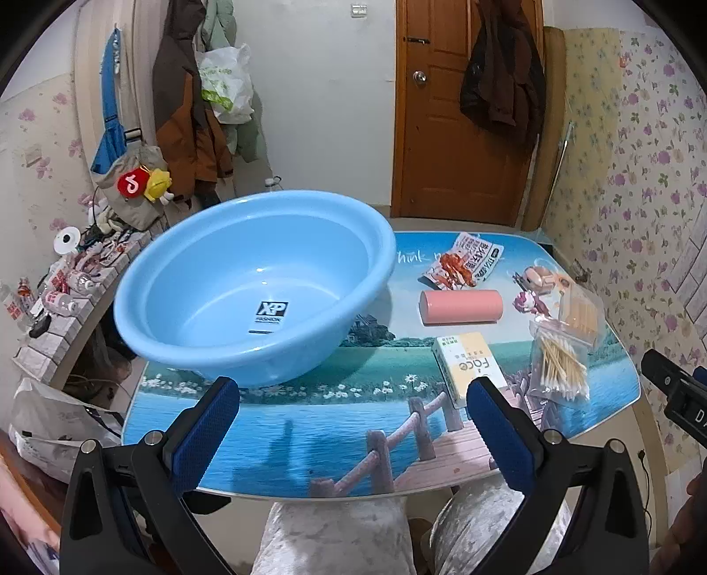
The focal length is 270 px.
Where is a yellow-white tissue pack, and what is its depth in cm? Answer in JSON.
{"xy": [471, 367], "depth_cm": 21.0}
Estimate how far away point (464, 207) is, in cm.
163.0
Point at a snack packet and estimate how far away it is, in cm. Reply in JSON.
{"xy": [464, 261], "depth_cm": 36.0}
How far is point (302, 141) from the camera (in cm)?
138.4
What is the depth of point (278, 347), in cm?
13.7
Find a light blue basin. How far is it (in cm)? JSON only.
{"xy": [261, 283], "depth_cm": 33.1}
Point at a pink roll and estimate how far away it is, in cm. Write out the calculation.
Position in the image: (462, 306)
Edge pixels: (460, 290), (461, 325)
Apparent size = √((461 − 460)² + (325 − 290)²) = 35 px
Actual size ≈ 3.6 cm
Depth = focal length × actual size ÷ apparent size = 270 × 3.6 ÷ 35 = 27.8 cm
